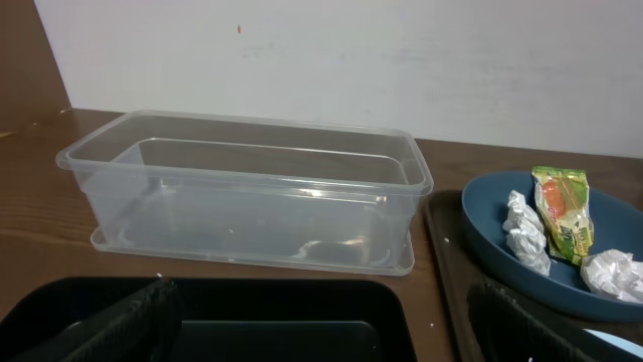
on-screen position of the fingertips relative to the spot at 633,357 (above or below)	Above.
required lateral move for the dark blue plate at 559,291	Right.
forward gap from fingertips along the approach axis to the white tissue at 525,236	19 centimetres.
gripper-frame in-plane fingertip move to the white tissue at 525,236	Right: 20 centimetres, then down: 11 centimetres.
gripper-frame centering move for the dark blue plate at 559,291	Right: 19 centimetres, then down: 12 centimetres.
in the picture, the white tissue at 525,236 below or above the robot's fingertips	Above.
